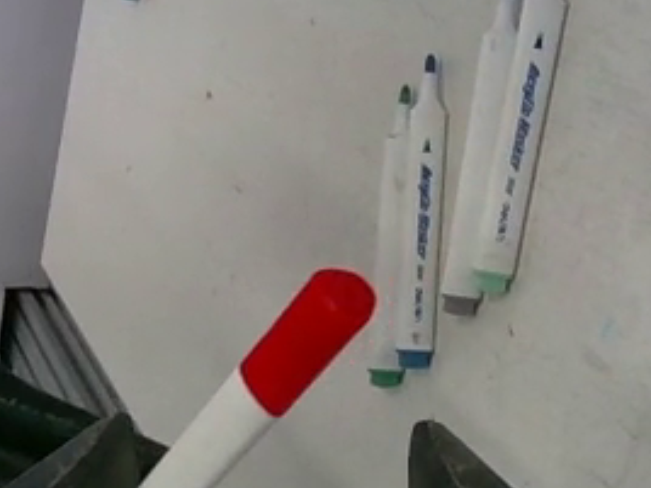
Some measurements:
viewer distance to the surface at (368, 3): 39.5 centimetres
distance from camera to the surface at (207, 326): 50.3 centimetres
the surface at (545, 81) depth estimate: 30.1 centimetres
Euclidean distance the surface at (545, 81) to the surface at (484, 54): 2.4 centimetres
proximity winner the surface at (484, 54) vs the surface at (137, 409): the surface at (484, 54)
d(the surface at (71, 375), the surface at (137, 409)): 14.0 centimetres
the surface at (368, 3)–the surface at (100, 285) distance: 33.9 centimetres
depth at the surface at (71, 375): 70.5 centimetres
